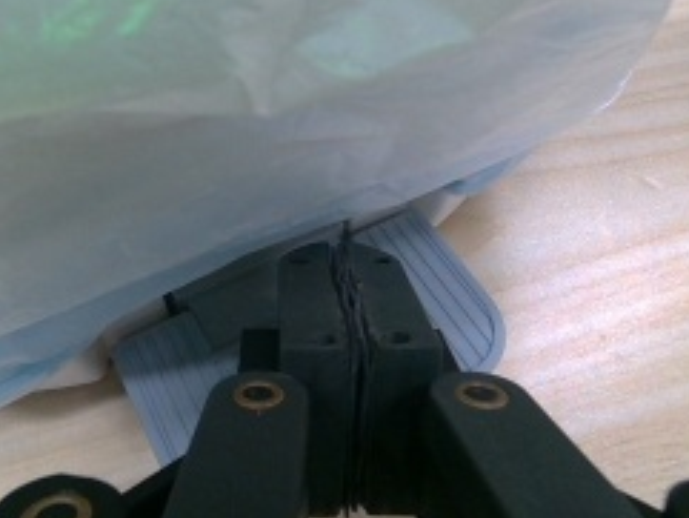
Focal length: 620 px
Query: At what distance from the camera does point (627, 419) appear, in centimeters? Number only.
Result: 11.9
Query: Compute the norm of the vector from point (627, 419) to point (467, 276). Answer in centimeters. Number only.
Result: 4.0
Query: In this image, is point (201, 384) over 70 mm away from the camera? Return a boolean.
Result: True
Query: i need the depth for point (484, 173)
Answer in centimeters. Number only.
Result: 12.3
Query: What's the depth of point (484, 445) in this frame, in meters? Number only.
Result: 0.064
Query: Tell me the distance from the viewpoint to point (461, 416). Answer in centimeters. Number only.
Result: 6.7
